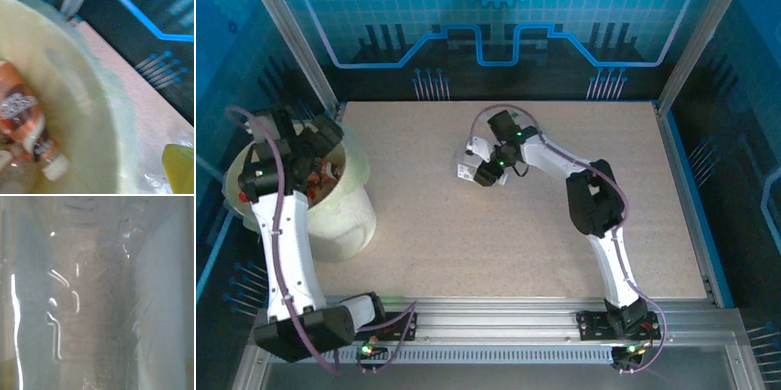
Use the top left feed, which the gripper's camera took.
From the lens, the brown-and-orange labelled bottle near x=12, y=110 is about 0.199 m away.
Taken left-right from the claw, the brown-and-orange labelled bottle near x=12, y=110 is located 0.080 m left.
